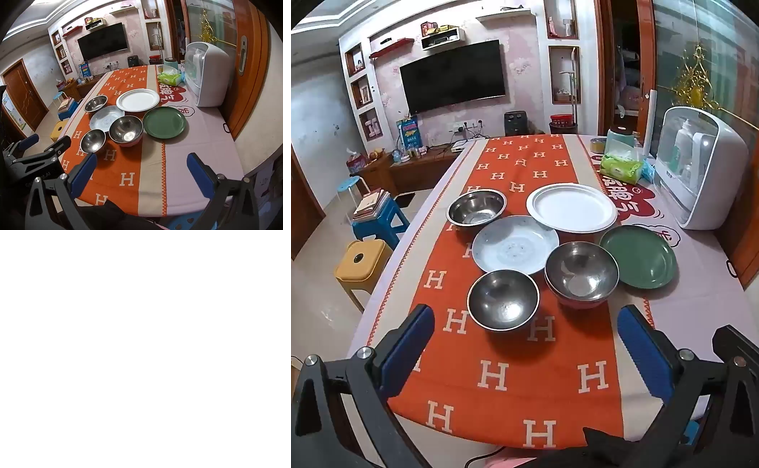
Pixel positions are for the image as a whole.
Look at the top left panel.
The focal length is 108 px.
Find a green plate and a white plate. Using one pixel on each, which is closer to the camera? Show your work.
Green plate: pixel (164, 122), depth ≈ 44.1 cm
White plate: pixel (138, 99), depth ≈ 58.3 cm
Depths: 44.1 < 58.3
Closer: green plate
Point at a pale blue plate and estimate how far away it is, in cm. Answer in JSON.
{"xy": [104, 118], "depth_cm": 51.8}
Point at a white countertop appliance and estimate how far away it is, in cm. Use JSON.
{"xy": [207, 74], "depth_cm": 33.1}
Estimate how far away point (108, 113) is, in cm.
53.9
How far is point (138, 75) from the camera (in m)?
0.85
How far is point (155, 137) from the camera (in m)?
0.40
